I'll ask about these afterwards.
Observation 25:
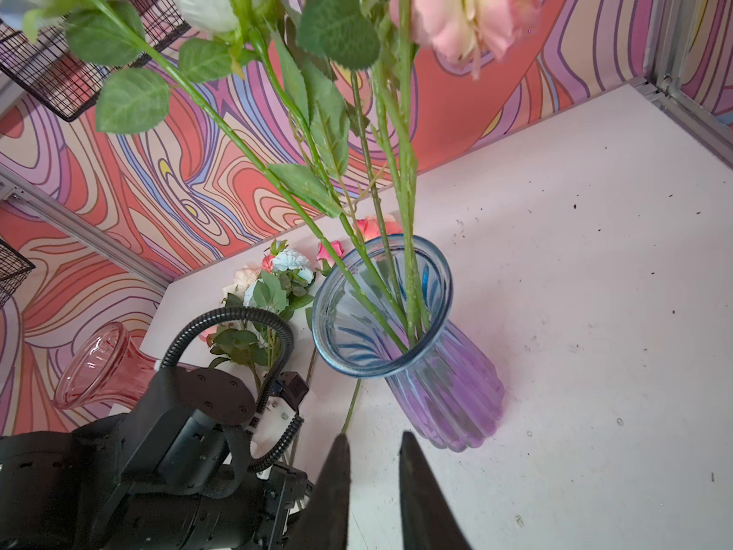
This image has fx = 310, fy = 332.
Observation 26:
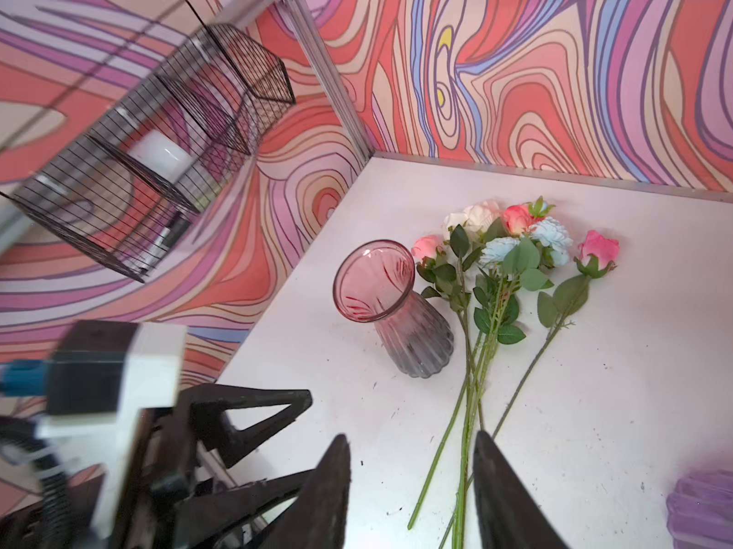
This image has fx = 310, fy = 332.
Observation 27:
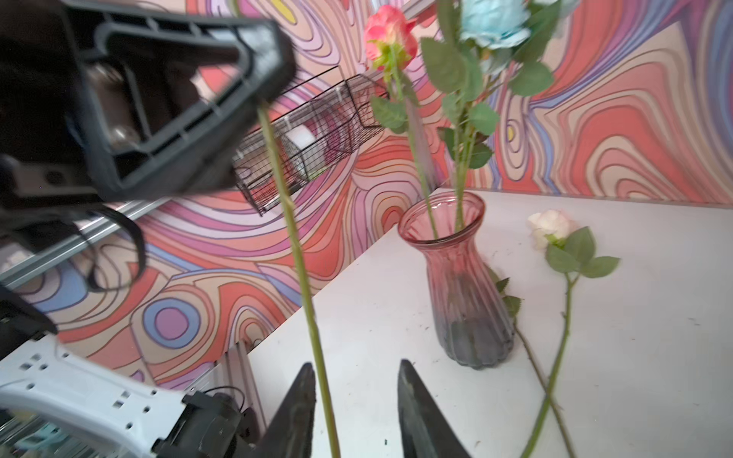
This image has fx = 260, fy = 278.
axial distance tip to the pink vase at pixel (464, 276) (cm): 17.8
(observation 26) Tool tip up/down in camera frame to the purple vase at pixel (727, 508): down
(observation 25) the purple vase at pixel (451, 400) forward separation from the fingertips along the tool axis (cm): 11.9
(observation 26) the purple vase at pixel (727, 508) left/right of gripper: right
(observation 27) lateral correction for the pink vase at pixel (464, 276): right
